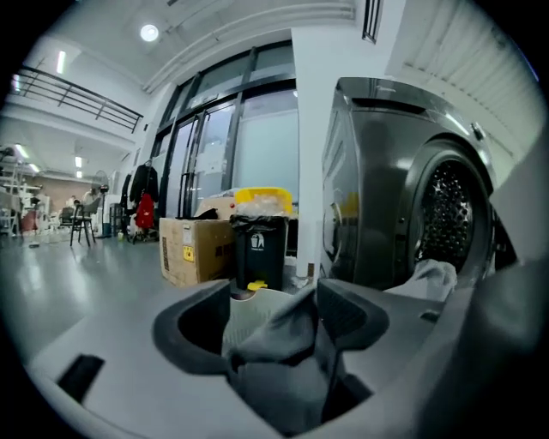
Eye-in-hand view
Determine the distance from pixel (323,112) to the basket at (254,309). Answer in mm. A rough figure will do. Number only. 1559
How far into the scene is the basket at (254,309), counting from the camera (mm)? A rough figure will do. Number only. 333
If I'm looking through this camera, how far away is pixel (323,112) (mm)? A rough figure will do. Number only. 1014
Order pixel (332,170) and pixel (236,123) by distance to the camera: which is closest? pixel (332,170)
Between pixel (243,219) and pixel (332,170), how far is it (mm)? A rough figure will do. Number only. 578
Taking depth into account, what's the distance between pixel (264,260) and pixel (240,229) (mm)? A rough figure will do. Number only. 248
